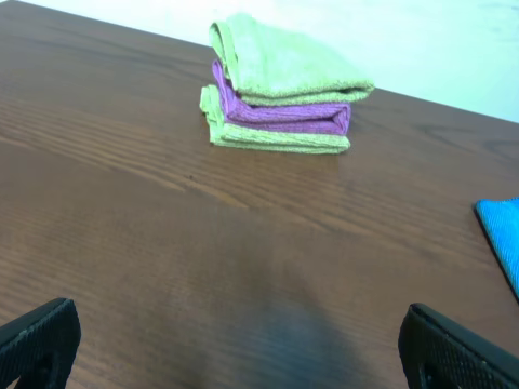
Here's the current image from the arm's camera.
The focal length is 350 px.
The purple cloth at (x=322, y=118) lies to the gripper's right.
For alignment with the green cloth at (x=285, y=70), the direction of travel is right.
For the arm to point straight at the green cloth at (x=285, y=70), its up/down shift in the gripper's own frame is 2.9 centimetres up.
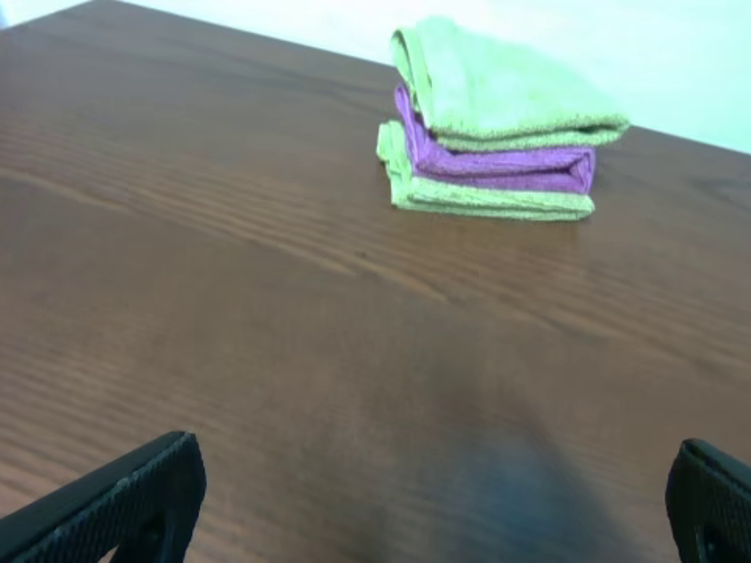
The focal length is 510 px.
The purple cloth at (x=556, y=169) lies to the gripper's right.
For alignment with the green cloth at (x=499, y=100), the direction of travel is right.
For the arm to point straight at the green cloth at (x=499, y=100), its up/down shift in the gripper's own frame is 3.0 centimetres up.
